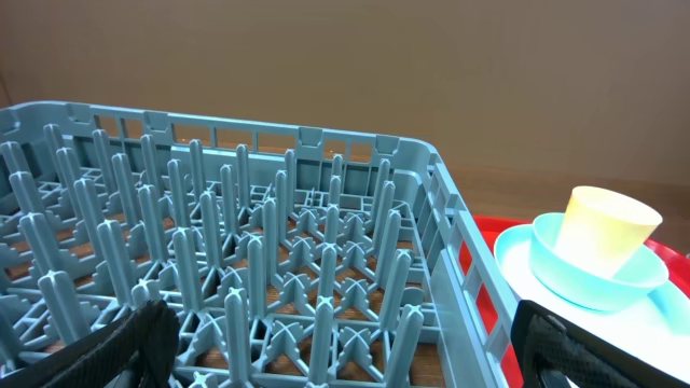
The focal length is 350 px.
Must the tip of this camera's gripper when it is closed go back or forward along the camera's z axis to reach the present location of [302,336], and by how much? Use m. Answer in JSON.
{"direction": "forward", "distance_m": 0.175}

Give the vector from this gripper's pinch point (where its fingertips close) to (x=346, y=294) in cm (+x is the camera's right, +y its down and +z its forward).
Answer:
(0.1, 5.1, 20.0)

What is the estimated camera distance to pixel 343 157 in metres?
0.442

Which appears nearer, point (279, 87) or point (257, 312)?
point (257, 312)

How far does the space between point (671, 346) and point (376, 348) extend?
259 millimetres

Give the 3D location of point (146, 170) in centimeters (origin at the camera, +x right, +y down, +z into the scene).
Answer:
(-24.7, -2.9, 42.9)

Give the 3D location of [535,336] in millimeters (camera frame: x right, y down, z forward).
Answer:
(46, 34, 84)

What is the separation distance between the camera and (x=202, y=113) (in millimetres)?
592

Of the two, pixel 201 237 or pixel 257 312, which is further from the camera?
pixel 201 237

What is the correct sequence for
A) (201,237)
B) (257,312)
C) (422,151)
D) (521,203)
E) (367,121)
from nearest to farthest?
(257,312), (201,237), (422,151), (521,203), (367,121)

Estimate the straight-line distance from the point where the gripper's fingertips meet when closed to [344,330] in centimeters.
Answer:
19.4

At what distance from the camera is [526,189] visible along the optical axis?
0.568 meters

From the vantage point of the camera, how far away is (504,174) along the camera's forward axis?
610 millimetres

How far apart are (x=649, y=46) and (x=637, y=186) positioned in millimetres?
240

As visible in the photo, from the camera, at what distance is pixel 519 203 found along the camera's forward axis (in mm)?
524

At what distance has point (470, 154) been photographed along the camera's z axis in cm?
62.7

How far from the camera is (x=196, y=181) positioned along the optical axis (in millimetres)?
393

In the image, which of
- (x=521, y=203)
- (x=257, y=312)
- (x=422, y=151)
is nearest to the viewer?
(x=257, y=312)

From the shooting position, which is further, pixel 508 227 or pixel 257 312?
pixel 508 227

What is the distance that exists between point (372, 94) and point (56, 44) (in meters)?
0.499

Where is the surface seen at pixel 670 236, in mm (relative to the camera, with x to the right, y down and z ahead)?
(452, 59, 483)

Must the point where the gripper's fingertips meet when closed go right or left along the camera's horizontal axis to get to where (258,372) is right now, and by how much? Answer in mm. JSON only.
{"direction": "left", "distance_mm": 59}

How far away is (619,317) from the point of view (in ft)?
1.089

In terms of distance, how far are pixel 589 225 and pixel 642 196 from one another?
0.364 meters

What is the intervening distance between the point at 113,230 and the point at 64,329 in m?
0.068

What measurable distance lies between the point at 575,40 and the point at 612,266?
0.367 metres

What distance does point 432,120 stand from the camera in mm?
594
